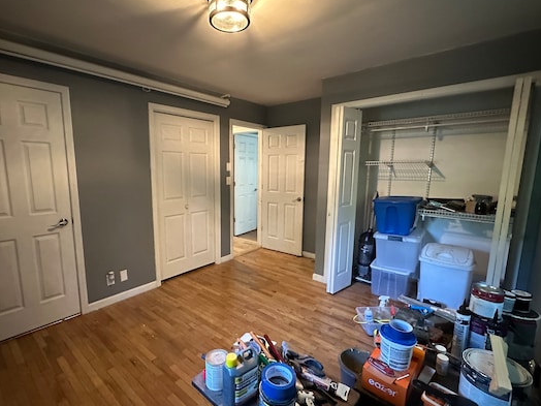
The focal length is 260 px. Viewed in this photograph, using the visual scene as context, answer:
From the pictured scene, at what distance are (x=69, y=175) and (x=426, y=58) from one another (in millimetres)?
3391

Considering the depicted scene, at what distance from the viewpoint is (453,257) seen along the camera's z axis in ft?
8.42

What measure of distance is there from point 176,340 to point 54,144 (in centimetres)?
198

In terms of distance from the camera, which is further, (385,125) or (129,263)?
(385,125)

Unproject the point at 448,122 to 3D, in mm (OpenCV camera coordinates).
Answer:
(1812, -827, 2920)

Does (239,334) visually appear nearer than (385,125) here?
Yes

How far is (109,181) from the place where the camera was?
252 centimetres

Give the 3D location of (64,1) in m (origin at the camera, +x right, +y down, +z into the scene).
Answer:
(-1.27, -1.24, 1.54)

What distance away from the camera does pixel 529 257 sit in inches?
89.8

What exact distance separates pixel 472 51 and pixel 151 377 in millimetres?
3543

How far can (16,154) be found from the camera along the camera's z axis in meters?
1.93

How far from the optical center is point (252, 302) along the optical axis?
2.79 meters

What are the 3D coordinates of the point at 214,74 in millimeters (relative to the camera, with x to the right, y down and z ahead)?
(-630, -1404, 2877)

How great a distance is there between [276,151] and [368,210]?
66.4 inches

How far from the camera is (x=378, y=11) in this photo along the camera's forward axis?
70.8 inches

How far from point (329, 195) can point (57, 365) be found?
2.78 metres

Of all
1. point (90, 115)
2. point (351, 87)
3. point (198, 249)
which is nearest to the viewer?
point (90, 115)

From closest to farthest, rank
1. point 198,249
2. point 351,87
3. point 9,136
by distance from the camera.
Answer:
point 9,136 → point 351,87 → point 198,249

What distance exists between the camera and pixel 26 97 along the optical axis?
197 centimetres

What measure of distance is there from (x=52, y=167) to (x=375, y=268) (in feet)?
10.9

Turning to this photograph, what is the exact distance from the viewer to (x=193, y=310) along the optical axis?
8.43 ft

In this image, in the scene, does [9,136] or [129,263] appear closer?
[9,136]

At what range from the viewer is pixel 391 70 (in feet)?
8.91
